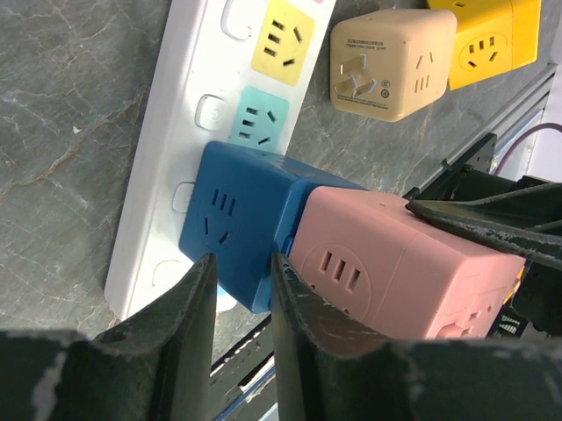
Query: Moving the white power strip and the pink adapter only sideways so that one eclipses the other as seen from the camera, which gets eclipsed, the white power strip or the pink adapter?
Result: the white power strip
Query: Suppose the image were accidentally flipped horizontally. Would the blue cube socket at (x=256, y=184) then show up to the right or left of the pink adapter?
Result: right
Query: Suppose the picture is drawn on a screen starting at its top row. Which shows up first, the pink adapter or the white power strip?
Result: the white power strip
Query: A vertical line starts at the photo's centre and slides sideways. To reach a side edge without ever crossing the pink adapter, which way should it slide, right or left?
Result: left
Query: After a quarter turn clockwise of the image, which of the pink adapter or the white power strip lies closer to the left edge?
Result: the pink adapter
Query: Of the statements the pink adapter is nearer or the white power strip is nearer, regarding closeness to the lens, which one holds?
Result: the pink adapter is nearer
